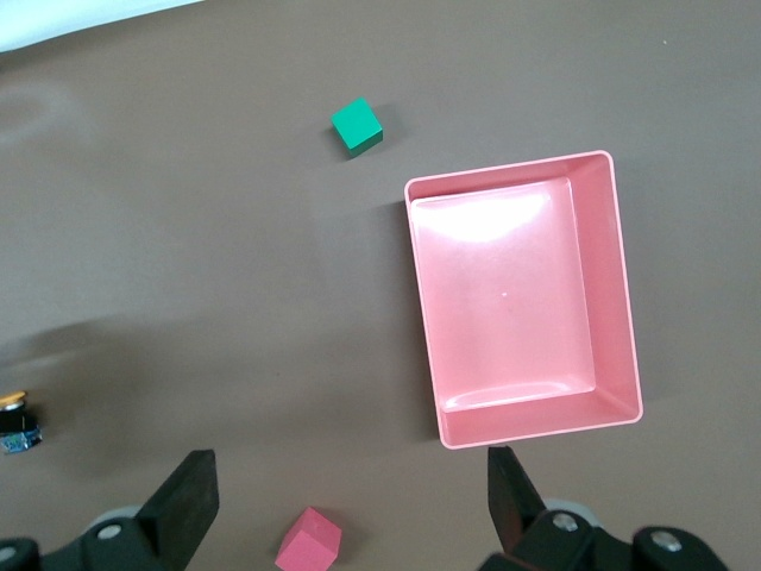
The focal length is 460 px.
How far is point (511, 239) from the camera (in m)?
0.623
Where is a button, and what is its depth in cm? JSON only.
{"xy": [13, 418], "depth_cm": 62.4}
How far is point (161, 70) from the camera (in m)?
0.617
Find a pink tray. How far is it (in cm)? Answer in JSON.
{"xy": [505, 303], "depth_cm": 62.9}
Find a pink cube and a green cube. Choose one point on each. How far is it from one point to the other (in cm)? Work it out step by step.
Pink cube: at (308, 543), depth ≈ 59.4 cm
Green cube: at (357, 125), depth ≈ 57.5 cm
Gap across the image ≈ 53.9 cm
Depth gap = 59.4 - 57.5 = 1.9 cm
Straight-line distance = sqrt(gap across the image^2 + depth gap^2) = sqrt(53.9^2 + 1.9^2) = 53.9 cm
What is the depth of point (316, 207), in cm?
62.7
